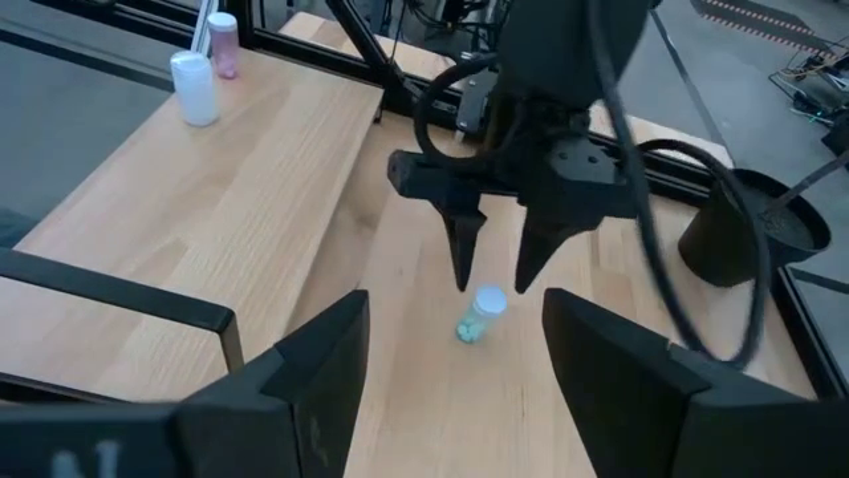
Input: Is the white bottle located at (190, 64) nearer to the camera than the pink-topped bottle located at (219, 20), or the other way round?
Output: the white bottle
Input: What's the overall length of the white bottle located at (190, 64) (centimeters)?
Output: 6.8 centimeters
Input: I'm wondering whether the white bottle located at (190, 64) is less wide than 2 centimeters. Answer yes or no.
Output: no
